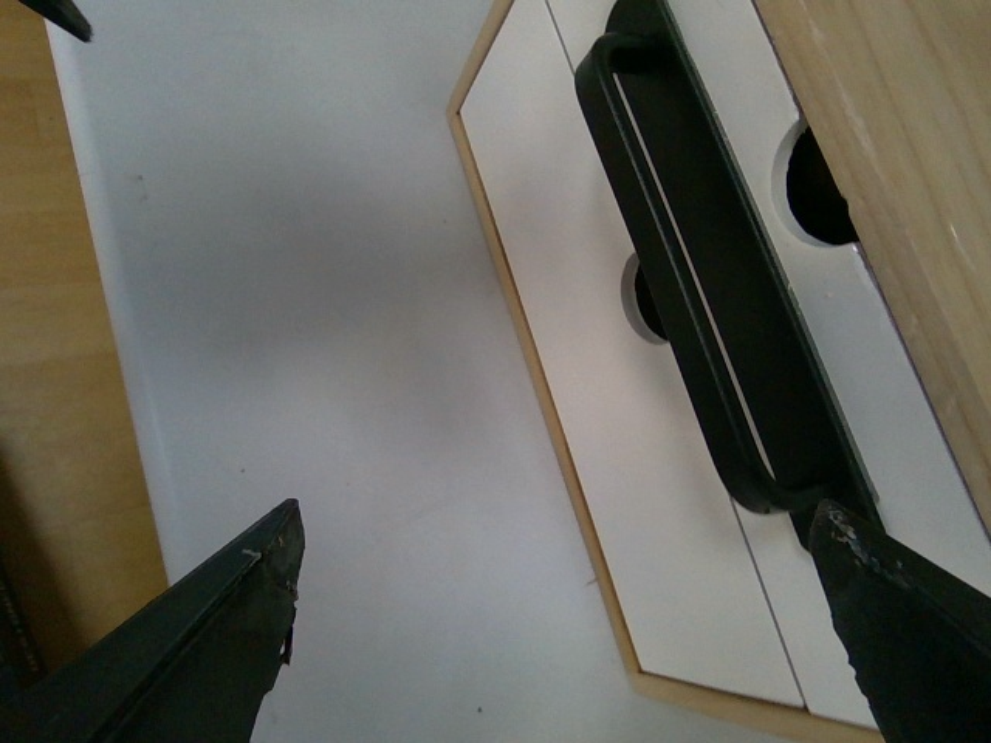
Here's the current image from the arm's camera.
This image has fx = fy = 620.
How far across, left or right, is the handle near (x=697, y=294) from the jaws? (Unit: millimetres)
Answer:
Right by 52 millimetres
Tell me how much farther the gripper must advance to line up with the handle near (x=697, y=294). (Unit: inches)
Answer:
3.8 inches
